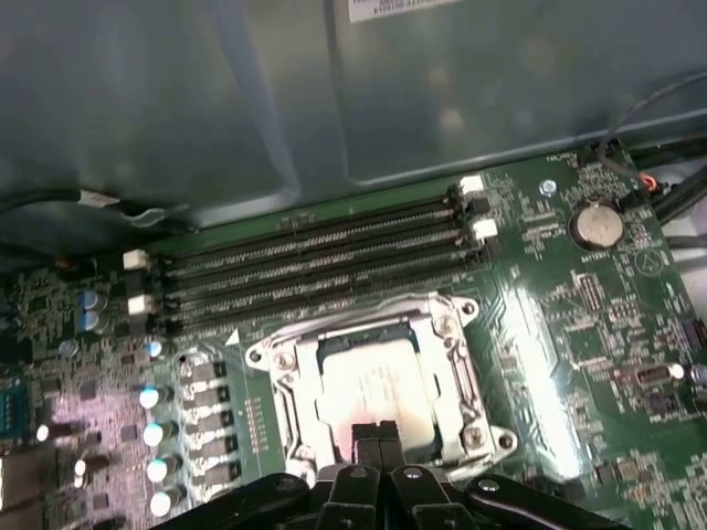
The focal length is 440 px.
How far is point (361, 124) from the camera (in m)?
0.154
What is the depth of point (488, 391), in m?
0.183
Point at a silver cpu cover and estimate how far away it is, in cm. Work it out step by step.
Location: (389, 361)
Endpoints: (280, 426), (476, 376)
Size in pixels = √((476 − 280)² + (426 − 376)²) = 202 px
Real size ≈ 8.3 cm
Distance from the camera = focal length × real size ÷ size in pixels = 440 × 8.3 ÷ 202 = 18.1 cm
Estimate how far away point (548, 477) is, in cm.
17.5
